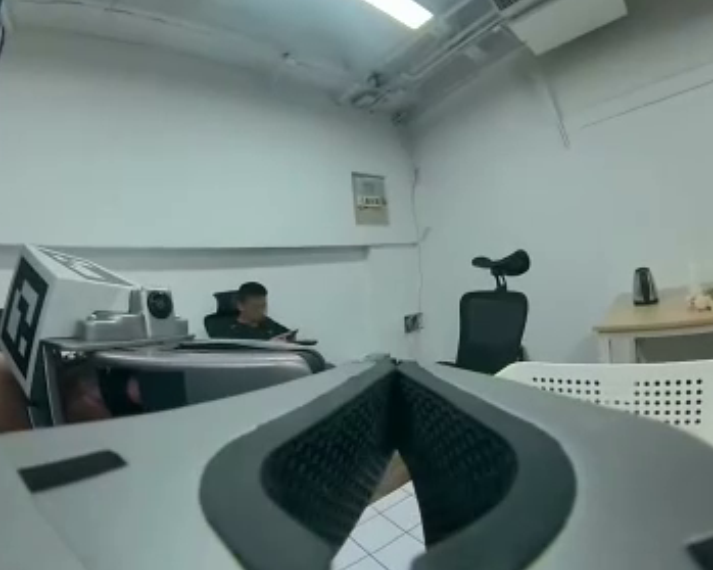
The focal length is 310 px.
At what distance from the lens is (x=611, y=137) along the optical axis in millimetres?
1757

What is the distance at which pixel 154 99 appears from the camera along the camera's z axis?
199.4cm

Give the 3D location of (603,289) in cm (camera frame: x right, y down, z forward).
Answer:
(197.7, 11.9, 205.6)

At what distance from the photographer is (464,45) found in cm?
216.5

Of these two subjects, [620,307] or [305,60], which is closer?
[620,307]

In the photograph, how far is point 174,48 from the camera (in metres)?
2.02

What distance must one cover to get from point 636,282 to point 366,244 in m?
2.42

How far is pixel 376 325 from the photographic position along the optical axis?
3.31 meters

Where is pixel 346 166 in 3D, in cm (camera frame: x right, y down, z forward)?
(-12.7, -123.4, 307.5)

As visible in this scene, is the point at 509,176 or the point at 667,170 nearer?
the point at 667,170

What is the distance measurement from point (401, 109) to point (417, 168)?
79.9 cm

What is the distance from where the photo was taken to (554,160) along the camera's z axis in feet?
7.17

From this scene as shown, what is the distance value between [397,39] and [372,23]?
332 mm

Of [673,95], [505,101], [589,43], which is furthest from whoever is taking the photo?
[505,101]

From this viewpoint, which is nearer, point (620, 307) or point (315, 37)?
point (620, 307)

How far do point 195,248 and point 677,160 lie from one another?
12.200ft

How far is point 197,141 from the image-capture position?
7.308 feet

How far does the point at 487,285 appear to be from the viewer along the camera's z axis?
9.720 ft

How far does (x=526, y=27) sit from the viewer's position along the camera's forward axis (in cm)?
159.1

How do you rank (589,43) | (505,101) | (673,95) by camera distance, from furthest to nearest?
1. (505,101)
2. (589,43)
3. (673,95)

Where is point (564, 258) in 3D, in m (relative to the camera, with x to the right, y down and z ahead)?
(1.771, -0.165, 2.282)

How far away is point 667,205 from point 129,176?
157.30 inches

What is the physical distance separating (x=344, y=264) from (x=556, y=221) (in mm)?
2044
